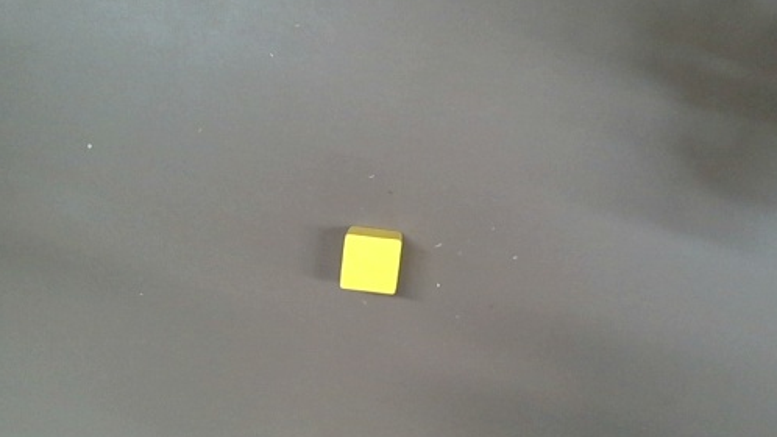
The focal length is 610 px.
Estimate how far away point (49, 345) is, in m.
0.596
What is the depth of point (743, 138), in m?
0.549
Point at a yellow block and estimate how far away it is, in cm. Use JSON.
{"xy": [373, 262], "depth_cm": 52.6}
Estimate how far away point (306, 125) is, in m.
0.553
